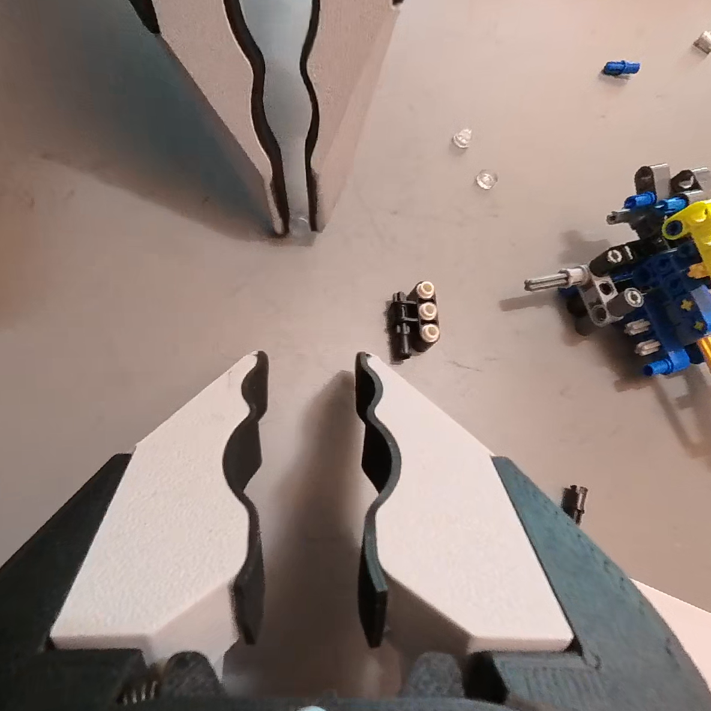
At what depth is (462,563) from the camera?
71 mm

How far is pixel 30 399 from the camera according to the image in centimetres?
13.0

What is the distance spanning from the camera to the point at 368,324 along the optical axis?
17.1 cm

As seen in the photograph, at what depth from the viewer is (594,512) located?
168mm

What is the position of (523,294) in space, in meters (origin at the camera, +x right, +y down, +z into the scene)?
(0.063, -0.021, 0.195)

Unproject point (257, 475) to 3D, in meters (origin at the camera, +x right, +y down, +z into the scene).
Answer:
(-0.030, 0.037, 0.140)

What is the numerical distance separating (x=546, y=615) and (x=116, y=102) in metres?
0.201

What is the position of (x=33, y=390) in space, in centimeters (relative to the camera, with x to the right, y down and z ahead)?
(-9.4, 1.1, 13.1)

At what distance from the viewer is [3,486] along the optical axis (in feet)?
0.392

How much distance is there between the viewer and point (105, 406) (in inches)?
5.33

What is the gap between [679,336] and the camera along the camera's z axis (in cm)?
18.7

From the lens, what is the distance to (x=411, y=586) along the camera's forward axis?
67mm

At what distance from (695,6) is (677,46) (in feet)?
0.132

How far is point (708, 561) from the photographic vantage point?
17.2cm
